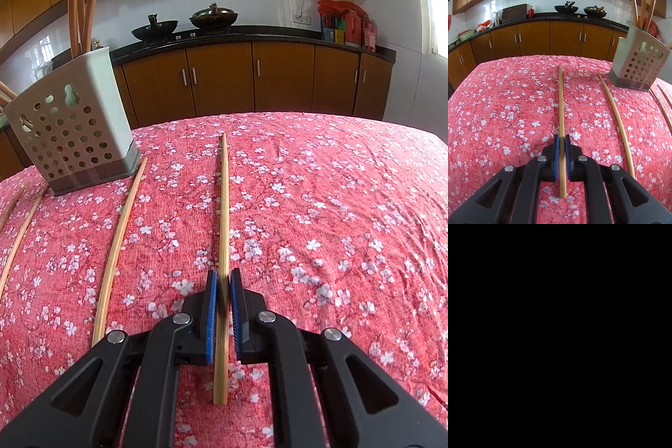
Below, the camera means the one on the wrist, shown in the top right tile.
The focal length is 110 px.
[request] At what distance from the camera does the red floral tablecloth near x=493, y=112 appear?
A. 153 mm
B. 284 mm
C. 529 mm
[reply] A. 153 mm
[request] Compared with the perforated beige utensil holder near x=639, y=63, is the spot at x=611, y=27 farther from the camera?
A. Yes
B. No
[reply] A. Yes
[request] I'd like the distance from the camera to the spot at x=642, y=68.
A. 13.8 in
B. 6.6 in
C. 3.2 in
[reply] B. 6.6 in
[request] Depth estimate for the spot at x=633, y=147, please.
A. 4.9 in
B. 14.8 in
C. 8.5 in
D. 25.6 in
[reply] A. 4.9 in
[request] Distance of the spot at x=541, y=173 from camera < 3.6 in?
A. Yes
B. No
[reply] A. Yes
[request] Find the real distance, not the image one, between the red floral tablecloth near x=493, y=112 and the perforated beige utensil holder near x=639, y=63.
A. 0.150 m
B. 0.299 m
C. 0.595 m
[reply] B. 0.299 m
